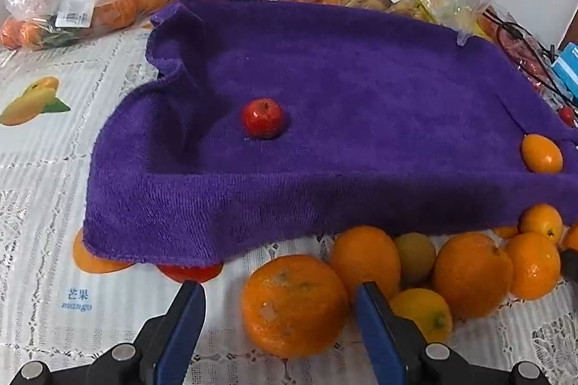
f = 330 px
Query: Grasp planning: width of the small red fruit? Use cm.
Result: 2.7
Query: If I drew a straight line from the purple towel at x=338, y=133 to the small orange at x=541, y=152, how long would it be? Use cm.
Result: 16.9
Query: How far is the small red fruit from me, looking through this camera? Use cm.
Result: 18.1
